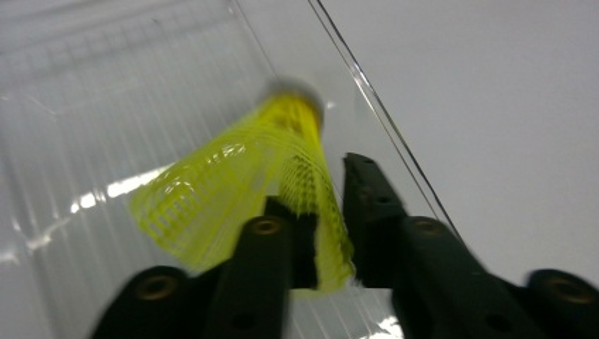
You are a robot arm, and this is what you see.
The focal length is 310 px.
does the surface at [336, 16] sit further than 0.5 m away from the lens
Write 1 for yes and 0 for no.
0

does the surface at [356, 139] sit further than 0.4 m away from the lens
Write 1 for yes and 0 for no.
0

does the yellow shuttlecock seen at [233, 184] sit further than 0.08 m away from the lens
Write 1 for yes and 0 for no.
1

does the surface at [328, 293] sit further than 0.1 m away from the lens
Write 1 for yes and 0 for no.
1

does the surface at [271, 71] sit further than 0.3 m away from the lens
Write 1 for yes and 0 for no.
0

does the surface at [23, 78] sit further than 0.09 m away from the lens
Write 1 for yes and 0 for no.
1

